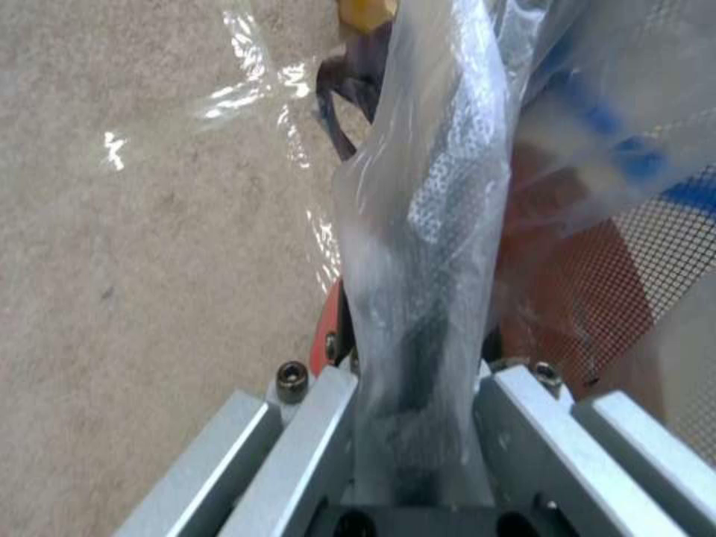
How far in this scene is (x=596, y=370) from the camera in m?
0.202

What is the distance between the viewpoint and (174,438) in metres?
0.367

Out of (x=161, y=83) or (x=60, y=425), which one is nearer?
(x=60, y=425)

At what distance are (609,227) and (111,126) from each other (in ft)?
1.682

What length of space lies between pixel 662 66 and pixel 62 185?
52.5cm

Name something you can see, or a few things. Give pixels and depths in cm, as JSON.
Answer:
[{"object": "bin", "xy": [589, 283], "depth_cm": 19.8}]

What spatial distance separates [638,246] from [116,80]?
0.552 meters

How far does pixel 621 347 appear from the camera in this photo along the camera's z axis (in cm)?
19.3

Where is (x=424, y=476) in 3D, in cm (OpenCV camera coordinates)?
(1.7, 3.9, 9.0)

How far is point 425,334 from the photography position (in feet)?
0.275

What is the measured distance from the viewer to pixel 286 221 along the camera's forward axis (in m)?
0.449

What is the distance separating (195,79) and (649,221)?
0.497 meters

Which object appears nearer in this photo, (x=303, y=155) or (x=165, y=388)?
(x=165, y=388)

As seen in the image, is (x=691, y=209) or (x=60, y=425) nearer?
(x=691, y=209)

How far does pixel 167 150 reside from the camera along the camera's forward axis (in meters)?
0.445

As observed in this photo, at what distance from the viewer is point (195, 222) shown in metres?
0.427

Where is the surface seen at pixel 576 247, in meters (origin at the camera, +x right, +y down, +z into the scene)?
(0.119, -0.008, 0.196)

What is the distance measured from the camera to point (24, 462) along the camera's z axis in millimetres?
337
